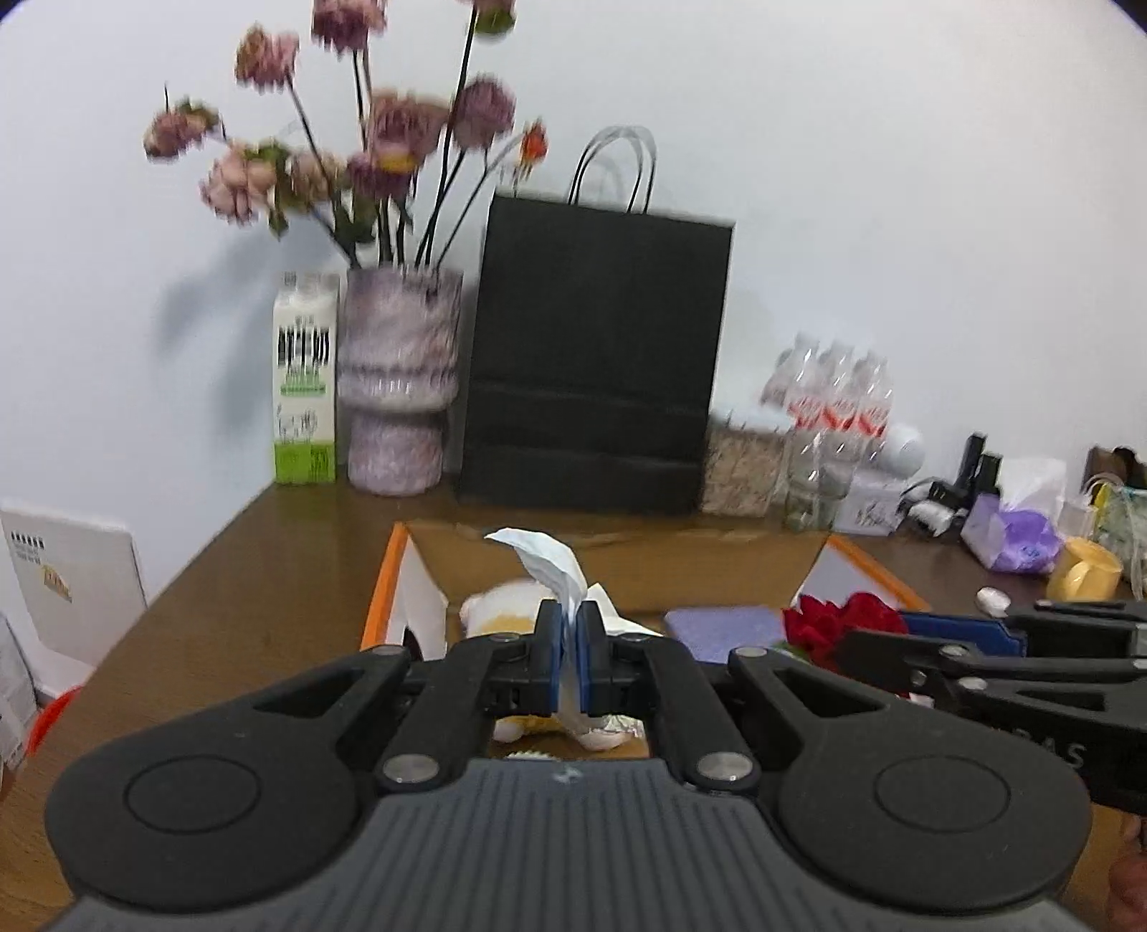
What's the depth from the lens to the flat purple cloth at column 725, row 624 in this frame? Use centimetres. The flat purple cloth at column 725, row 624 sits about 37.2 centimetres away.
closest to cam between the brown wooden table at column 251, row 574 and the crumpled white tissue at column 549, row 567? The crumpled white tissue, it seems.
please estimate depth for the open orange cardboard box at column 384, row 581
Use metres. Its depth is about 0.265 metres.
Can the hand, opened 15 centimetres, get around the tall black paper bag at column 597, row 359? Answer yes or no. No
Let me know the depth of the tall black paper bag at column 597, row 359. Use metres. Roughly 0.536 metres from the viewpoint.
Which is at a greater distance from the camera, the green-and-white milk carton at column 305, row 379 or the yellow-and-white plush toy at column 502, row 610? That would be the green-and-white milk carton.
